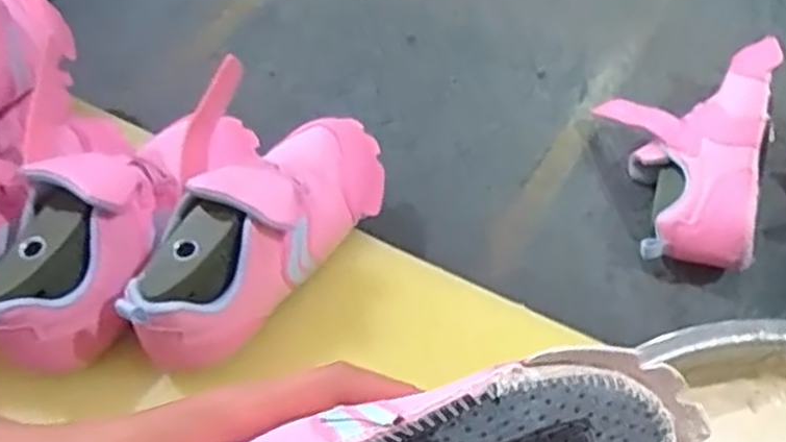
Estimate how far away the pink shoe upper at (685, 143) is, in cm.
64.5
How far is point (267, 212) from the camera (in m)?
0.46
